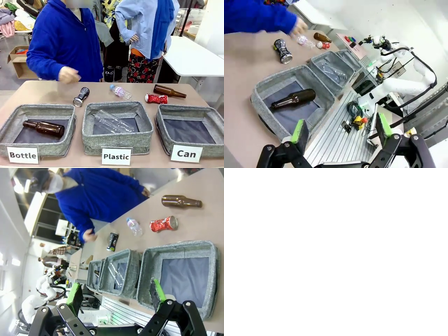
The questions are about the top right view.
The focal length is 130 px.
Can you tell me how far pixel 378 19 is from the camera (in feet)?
10.500

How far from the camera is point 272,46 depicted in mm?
568

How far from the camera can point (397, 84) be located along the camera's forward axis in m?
0.909

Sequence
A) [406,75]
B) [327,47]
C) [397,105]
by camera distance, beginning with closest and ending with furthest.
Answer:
[327,47] < [397,105] < [406,75]

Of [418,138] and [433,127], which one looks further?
[433,127]

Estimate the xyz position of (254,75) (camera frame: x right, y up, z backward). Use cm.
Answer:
(-30.9, 4.1, -41.0)

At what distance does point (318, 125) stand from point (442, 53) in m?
4.184

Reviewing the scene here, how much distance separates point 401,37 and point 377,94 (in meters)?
3.023

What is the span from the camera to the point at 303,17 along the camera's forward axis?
1.341 meters

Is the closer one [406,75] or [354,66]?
[354,66]

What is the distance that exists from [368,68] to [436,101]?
2.729m

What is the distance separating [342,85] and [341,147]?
38.0 centimetres

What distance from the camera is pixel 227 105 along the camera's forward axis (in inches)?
10.89

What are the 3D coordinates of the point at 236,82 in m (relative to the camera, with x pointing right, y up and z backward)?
(-0.336, 0.011, -0.339)

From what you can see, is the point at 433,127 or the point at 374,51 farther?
the point at 374,51

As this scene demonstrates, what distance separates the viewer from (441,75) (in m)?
3.051

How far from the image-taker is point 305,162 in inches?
3.21

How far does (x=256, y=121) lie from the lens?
12.88 inches

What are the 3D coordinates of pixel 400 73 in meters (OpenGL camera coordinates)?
(1.706, 0.336, -3.075)

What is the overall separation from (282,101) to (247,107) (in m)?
0.119

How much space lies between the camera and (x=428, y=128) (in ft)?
8.682

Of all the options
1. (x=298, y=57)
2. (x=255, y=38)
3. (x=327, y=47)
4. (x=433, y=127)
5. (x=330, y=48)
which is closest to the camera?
(x=255, y=38)

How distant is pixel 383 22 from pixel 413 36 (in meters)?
0.987
